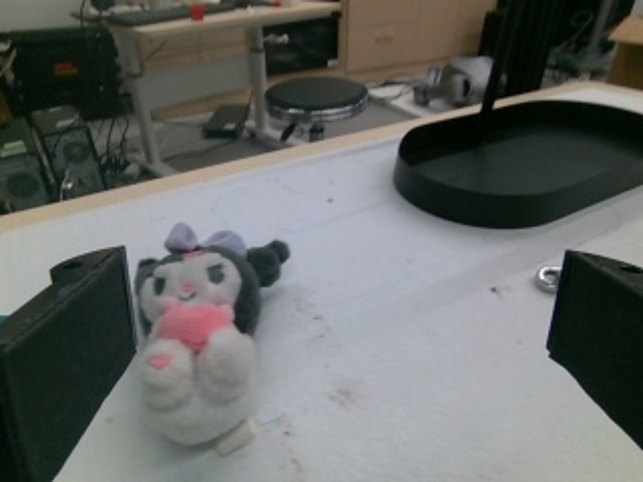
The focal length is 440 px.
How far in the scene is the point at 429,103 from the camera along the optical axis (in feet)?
7.99

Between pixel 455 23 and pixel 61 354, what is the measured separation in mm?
3542

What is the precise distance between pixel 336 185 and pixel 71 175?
1.38 m

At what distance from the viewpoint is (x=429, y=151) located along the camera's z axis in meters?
0.45

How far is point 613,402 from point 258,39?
6.498ft

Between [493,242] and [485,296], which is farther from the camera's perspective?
[493,242]

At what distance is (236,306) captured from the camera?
0.21 m

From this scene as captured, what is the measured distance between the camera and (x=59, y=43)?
6.969ft

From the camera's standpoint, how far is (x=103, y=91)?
2.31 m

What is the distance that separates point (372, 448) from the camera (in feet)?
0.63

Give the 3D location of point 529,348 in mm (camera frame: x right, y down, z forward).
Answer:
(112, 58, 242)

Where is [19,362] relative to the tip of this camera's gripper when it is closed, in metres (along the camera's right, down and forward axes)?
(-0.044, 0.010, -0.058)

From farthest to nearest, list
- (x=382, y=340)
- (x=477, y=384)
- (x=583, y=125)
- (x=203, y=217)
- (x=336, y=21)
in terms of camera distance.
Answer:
(x=336, y=21), (x=583, y=125), (x=203, y=217), (x=382, y=340), (x=477, y=384)

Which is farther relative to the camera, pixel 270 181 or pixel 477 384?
pixel 270 181

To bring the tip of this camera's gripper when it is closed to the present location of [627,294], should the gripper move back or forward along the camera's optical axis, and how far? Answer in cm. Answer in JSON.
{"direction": "back", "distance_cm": 3.4}

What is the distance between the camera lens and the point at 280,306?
267 millimetres

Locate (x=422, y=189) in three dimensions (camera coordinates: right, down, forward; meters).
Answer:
(0.081, -0.041, 0.353)

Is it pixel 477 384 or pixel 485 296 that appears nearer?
pixel 477 384

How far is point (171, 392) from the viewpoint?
0.531 ft

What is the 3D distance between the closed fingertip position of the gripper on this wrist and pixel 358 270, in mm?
186

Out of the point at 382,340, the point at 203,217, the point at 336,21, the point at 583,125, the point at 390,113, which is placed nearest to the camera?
the point at 382,340

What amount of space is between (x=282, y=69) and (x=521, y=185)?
2.64 meters

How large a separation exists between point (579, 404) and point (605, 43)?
376.7 cm

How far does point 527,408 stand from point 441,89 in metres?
2.38

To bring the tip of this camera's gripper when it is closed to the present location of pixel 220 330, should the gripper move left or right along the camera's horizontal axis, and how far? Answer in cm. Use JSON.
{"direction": "left", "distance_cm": 4.6}

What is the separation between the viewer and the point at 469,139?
1.567 ft

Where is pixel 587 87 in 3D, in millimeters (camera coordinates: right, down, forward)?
(424, -245, 714)
